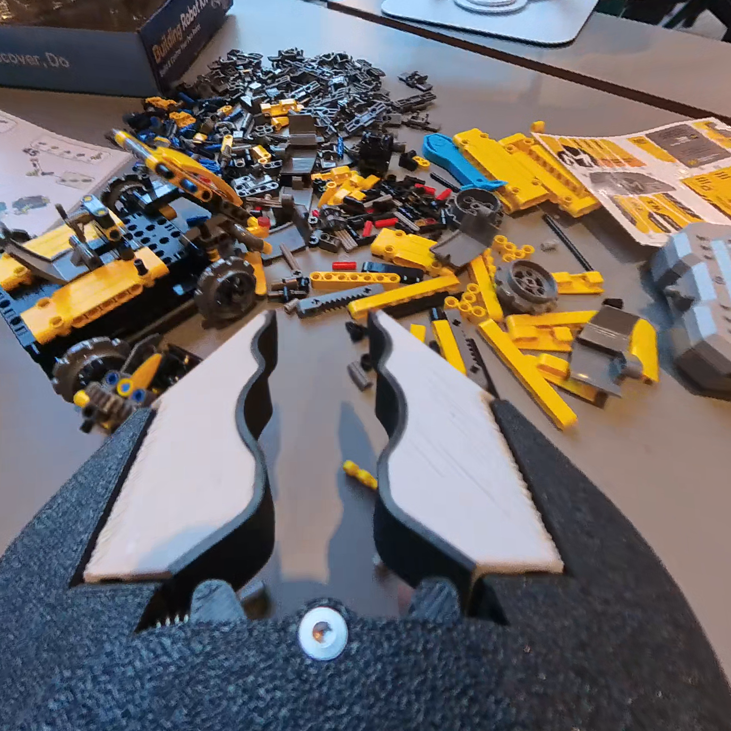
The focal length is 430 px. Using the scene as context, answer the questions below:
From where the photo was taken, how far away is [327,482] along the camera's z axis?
0.667 feet

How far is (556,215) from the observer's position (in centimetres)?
31.7

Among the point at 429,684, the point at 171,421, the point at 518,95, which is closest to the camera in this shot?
the point at 429,684

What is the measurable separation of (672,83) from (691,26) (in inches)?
86.91

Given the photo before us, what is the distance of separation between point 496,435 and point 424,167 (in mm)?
304

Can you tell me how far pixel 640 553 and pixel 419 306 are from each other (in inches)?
7.94

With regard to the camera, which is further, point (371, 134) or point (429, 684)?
point (371, 134)

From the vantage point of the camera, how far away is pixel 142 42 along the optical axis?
349 millimetres

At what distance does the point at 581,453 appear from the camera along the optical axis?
0.22 meters

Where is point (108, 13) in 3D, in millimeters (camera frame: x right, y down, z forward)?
(-229, -313, 354)

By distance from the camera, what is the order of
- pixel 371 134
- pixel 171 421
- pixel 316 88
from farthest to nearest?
pixel 316 88 → pixel 371 134 → pixel 171 421

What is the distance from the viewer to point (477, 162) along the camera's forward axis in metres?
0.33

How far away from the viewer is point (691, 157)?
1.186ft

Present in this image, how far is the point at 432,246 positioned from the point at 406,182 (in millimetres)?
77

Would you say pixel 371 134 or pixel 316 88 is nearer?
pixel 371 134

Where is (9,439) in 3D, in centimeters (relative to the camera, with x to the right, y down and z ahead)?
(-18.4, 3.8, 20.4)

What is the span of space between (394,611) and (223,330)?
0.17 m

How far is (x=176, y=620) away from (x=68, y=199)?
13.99 inches

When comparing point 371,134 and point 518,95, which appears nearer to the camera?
point 371,134

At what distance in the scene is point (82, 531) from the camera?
6.4 centimetres

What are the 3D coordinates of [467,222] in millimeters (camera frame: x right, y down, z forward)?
(64, -93, 285)

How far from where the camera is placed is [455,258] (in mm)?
272

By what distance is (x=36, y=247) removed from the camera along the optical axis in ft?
0.73
